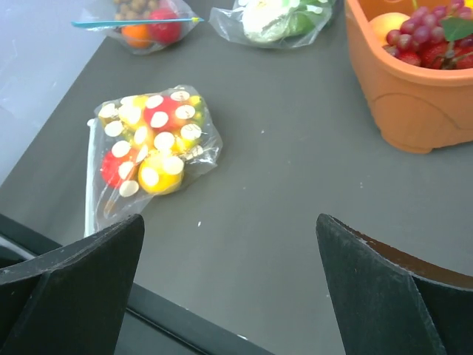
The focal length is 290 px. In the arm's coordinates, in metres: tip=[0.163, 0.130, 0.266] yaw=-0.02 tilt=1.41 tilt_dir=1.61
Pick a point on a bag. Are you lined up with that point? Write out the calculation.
Bag: at (153, 142)
Spot straight below the gripper: (298, 294)
Offset right in the image ≈ -0.179 m
Offset up in the image ≈ 0.206 m
Image right, in the arm's axes = (cos(yaw), sin(yaw)) = (cos(-0.02), sin(-0.02)) = (1.000, -0.020)
Image up, in the arm's axes = (-sin(yaw), cos(yaw)) = (0.020, 1.000)
Move = offset right · image right + offset up · image up = -0.179 · (1.000, -0.020) + 0.206 · (0.020, 1.000) = (-0.175, 0.210) m
Goal = tip + move = (0.163, 0.130) + (-0.175, 0.210) = (-0.012, 0.340) m
Length of the move = √((-0.175)² + 0.210²) = 0.273 m
Lined up (within 0.02 m)? 0.273 ≥ 0.02, so no
